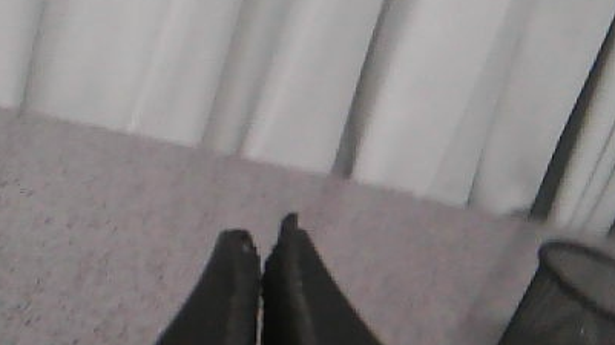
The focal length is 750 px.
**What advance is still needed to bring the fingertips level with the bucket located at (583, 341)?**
Along the gripper's pointing direction, the bucket lies ahead of the fingertips by 26.7 cm.

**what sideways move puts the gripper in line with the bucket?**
The lateral shift required before the jaws line up with the bucket is 19.2 cm right.

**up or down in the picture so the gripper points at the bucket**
To point straight at the bucket, the robot's hand shifts in its camera picture down.

